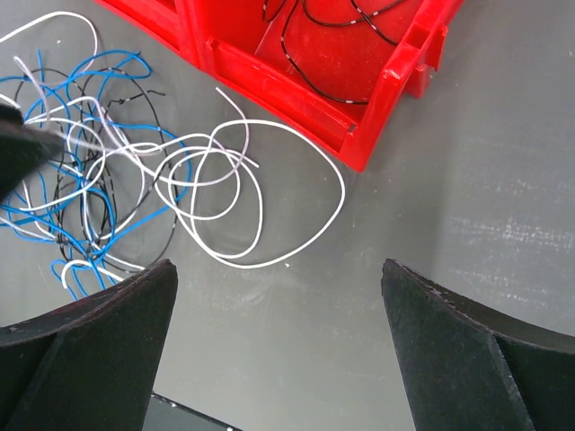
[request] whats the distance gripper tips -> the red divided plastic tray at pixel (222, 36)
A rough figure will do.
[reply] It measures 0.14 m.
